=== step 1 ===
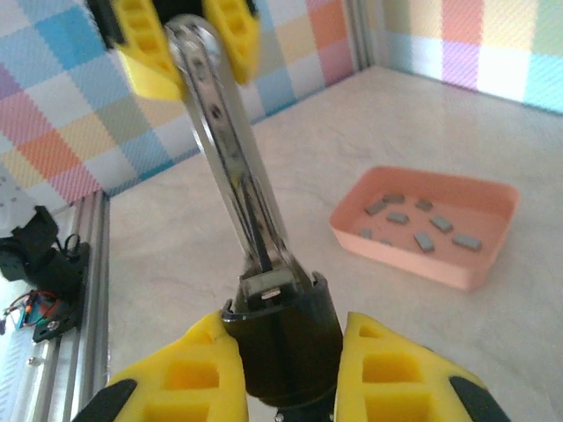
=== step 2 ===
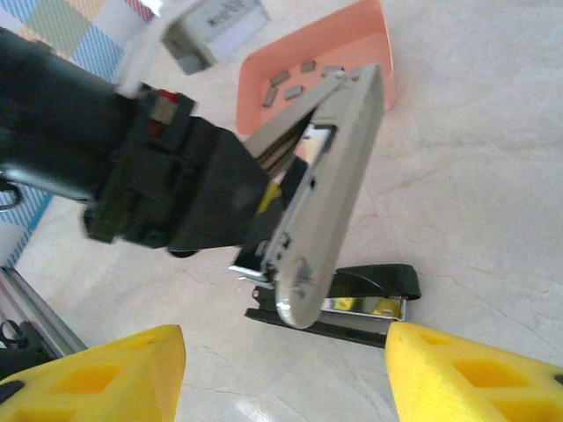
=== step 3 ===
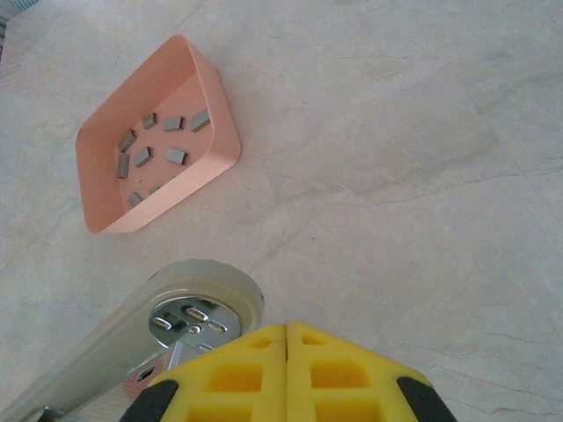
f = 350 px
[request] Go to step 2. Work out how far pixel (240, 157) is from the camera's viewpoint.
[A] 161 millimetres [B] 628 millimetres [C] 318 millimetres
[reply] [A] 161 millimetres
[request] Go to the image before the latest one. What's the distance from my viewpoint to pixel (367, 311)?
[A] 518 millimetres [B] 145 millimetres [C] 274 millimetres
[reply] [C] 274 millimetres
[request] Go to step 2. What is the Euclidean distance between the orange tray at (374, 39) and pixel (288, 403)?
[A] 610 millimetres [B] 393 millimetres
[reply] [B] 393 millimetres
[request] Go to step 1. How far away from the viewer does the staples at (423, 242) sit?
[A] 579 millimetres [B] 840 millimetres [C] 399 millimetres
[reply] [C] 399 millimetres
